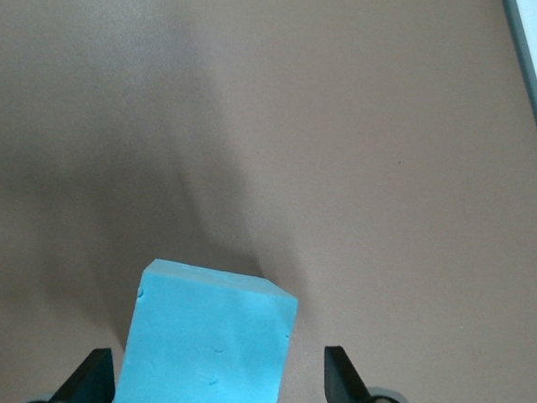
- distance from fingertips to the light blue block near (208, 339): 3.4 cm.
